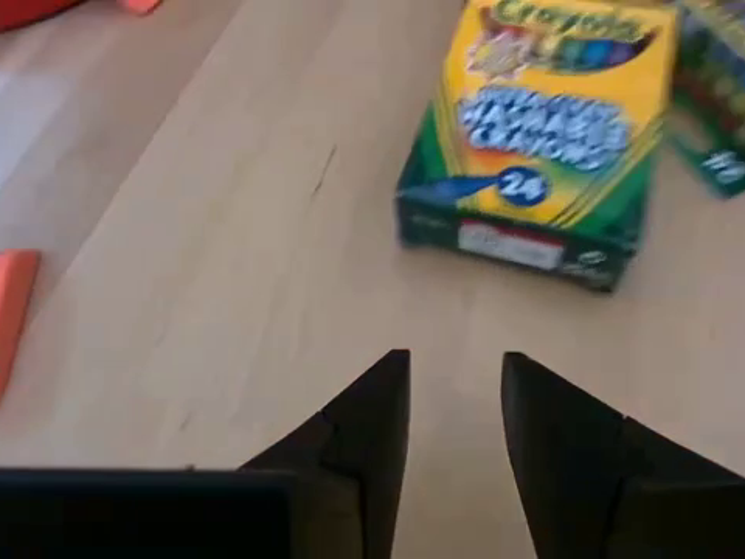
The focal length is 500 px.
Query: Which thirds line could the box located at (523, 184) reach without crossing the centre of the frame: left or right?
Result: Right
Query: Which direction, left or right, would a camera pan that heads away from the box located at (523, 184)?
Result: Left
